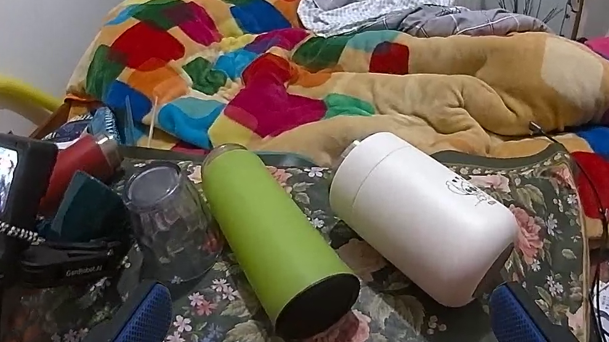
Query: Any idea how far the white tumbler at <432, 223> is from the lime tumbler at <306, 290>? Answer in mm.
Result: Straight line: 89 mm.
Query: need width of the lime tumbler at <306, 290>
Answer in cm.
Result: That'd be about 5.9 cm.
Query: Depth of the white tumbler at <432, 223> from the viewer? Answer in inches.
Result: The depth is 9.3 in.
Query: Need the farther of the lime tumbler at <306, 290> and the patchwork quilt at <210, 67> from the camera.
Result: The patchwork quilt, by depth.
